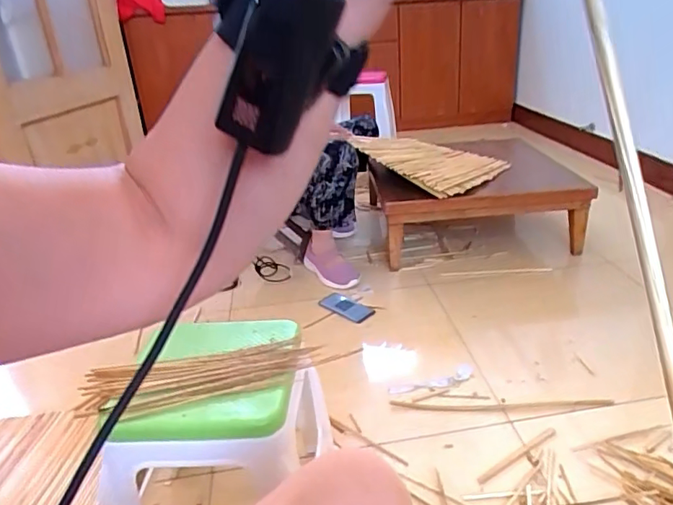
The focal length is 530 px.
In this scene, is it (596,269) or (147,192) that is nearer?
(147,192)

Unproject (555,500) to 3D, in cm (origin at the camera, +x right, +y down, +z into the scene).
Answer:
(37.7, 42.7, 89.4)

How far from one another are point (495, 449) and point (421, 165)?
0.96 m

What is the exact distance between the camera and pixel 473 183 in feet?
5.65

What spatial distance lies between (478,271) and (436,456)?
78.4cm

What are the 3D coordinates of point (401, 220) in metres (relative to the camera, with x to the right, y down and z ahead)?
(0.210, -0.103, 1.697)

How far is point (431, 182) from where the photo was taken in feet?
5.28

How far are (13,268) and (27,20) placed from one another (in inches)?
75.79

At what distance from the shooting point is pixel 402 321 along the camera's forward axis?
5.619 feet

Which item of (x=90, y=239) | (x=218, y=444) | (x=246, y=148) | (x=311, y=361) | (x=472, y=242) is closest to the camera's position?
(x=246, y=148)

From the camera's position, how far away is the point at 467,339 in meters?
1.59

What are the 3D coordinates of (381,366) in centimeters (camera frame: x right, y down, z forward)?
(16.8, 42.1, 196.8)

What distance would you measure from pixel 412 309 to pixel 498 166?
59.6 cm

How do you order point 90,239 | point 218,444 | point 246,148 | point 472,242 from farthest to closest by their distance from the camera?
point 472,242 > point 218,444 > point 90,239 > point 246,148

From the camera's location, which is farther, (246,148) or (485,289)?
(485,289)

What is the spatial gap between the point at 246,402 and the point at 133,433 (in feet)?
0.47

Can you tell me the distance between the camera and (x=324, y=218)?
1.61m

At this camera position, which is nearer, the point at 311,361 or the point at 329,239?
the point at 311,361

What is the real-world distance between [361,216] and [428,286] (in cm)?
82.1

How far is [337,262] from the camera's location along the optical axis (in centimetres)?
181.8

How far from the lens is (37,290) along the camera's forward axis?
0.835ft

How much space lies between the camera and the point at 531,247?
1.76m

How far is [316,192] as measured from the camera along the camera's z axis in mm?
1553
